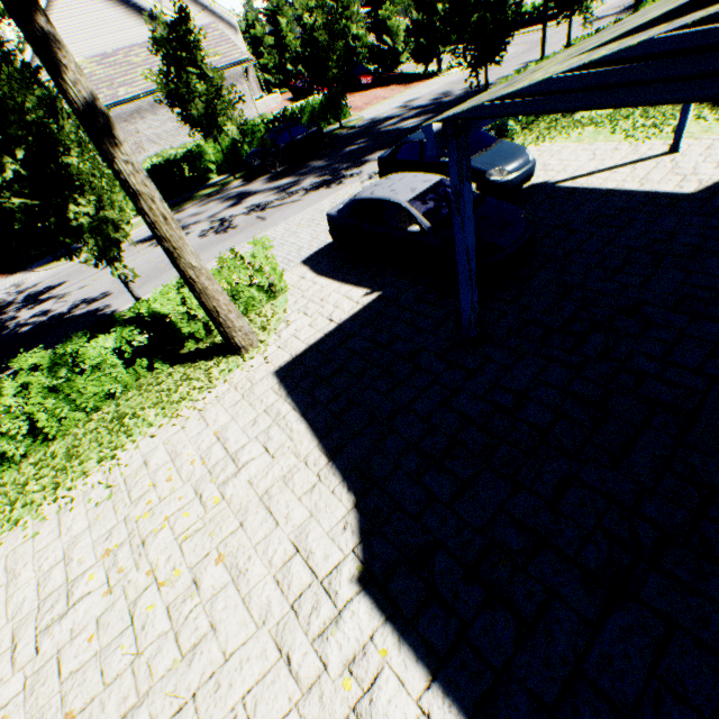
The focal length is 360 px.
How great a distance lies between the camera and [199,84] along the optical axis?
16.4m

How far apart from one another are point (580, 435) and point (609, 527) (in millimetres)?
1110

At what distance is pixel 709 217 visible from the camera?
693cm

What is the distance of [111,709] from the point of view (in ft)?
11.9

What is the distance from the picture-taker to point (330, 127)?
24.9 m

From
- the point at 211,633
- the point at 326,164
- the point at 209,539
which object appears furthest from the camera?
the point at 326,164

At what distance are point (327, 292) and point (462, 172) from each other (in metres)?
4.73

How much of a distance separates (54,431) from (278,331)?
4.63 metres

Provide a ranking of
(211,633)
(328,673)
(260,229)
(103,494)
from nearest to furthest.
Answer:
1. (328,673)
2. (211,633)
3. (103,494)
4. (260,229)

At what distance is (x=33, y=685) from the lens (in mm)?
3963

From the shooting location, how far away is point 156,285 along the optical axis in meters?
11.8

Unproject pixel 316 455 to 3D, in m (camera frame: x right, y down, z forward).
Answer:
(-0.63, 1.40, 5.23)

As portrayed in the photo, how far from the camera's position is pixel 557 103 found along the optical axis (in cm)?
311

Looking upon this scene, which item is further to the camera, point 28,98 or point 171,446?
point 28,98

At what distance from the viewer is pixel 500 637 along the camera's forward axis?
3.25 m

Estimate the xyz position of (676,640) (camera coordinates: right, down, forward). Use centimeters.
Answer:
(261, 231, 296)

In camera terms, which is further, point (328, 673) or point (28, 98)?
point (28, 98)

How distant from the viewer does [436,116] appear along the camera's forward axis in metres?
19.4

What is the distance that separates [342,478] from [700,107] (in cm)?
1534

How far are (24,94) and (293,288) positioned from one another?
6.25 m

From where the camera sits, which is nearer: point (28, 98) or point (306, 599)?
point (306, 599)

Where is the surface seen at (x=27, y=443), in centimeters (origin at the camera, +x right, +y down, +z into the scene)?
(-622, 157, 673)

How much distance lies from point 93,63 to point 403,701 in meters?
31.3
